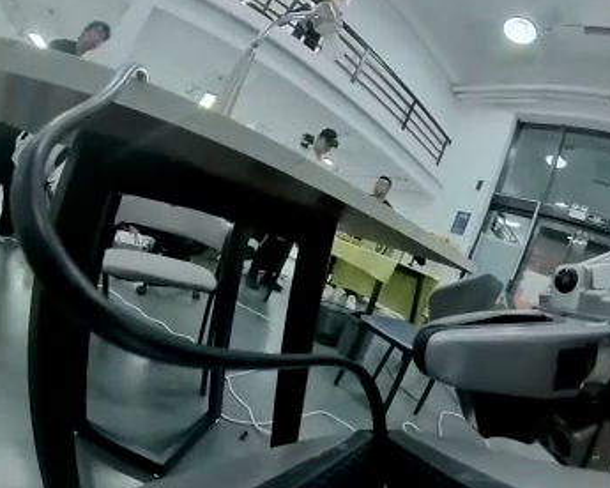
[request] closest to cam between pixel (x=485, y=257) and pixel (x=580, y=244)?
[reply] Pixel (x=580, y=244) sits closer.
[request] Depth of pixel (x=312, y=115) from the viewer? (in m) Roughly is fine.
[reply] Somewhere near 3.9 meters.
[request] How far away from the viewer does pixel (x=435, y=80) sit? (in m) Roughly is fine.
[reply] I'd estimate 4.5 meters.
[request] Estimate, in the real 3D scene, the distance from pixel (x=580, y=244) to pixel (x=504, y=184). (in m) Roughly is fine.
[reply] They're about 1.8 meters apart.
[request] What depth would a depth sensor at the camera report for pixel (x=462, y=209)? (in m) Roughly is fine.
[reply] Approximately 4.4 meters.
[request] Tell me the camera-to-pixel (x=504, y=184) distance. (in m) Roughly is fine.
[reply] Roughly 4.1 meters from the viewpoint.
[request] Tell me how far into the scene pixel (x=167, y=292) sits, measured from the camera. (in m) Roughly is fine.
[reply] Maybe 1.9 meters.
